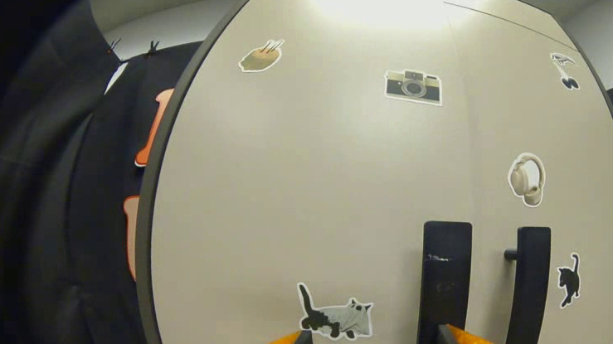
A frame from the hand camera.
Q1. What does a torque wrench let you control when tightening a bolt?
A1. How much turning force is applied.

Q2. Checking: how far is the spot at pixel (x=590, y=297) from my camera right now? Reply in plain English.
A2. It's roughly 118 millimetres from the lens.

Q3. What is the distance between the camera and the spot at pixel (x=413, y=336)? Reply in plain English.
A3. Close to 141 millimetres.

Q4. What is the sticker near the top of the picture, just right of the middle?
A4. It is a sticker of a camera.

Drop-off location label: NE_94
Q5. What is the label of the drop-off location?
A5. NE_94

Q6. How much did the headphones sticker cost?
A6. The photo can't show its price.

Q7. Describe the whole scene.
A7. A pale, flat surface like a cabinet front fills most of the view, decorated with several small stickers and fitted with black handles. Dark fabric hangs on the left, and bits of orange show at the bottom edge.

